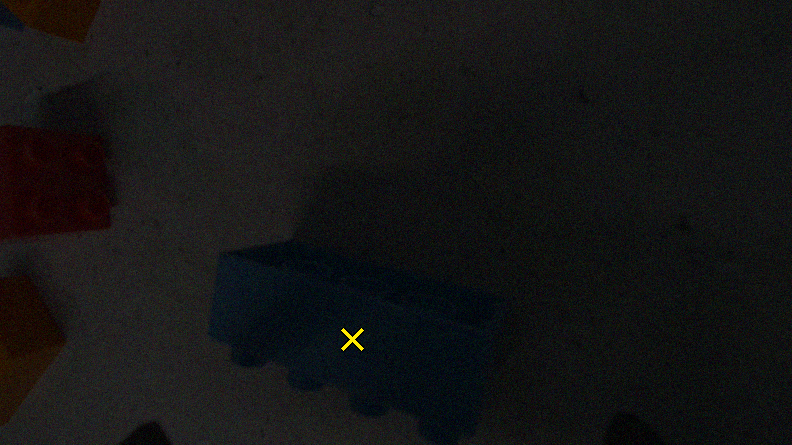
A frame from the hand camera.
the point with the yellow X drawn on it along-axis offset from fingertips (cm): 0.9
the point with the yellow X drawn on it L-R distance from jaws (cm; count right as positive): -0.5
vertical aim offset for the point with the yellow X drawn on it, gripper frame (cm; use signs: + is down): -1.7
